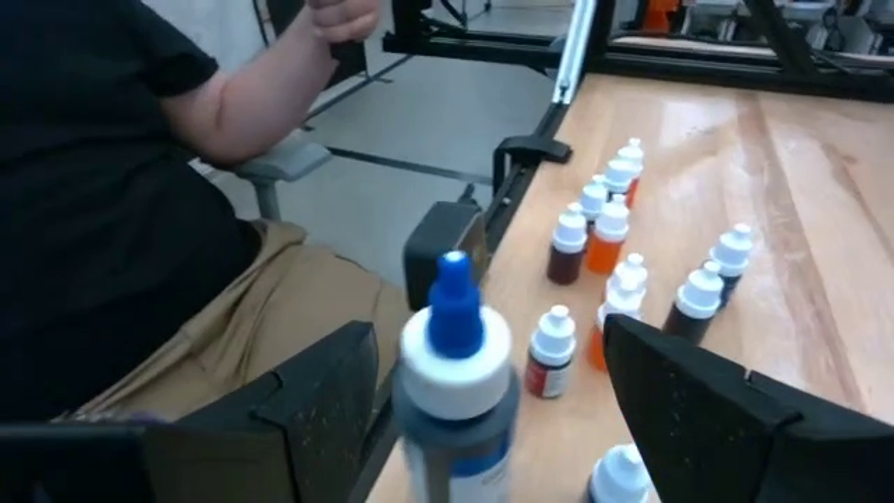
[request] To centre the black shirt at (x=129, y=245) in view, should the wrist camera pan left or right?
[reply] left
[request] A helper must lay a rope straight from the camera to one object. Which requires the longest rope, the taller blue-tipped bottle at (x=457, y=390) or the white cap at (x=553, y=341)?
[reply] the white cap
[request] Suppose a person claims the taller blue-tipped bottle at (x=457, y=390) is farther from the lens than the white cap at (x=553, y=341). Is that person wrong or right?
[reply] wrong
